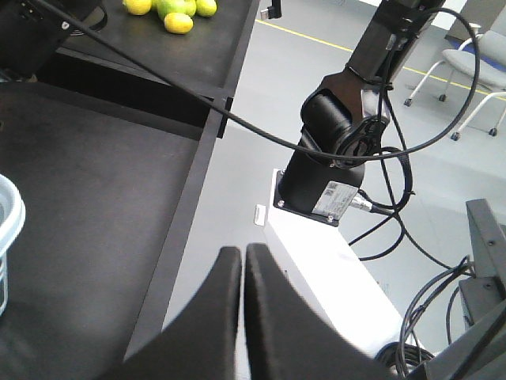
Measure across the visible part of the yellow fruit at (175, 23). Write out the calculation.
Actual span ≈ 7.4 cm
Edge pixels: (164, 23), (192, 23)
Span in the image = 192 - 164 = 28 px
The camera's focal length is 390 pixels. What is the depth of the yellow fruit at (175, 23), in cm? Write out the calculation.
Distance from the camera = focal length · actual span / span in the image = 390 · 7.4 / 28 = 103.1 cm
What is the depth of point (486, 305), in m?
0.327
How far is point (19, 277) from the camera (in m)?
0.435
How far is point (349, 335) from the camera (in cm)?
39.1
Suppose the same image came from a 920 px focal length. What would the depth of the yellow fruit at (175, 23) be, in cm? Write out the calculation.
Distance from the camera = focal length · actual span / span in the image = 920 · 7.4 / 28 = 243.1 cm
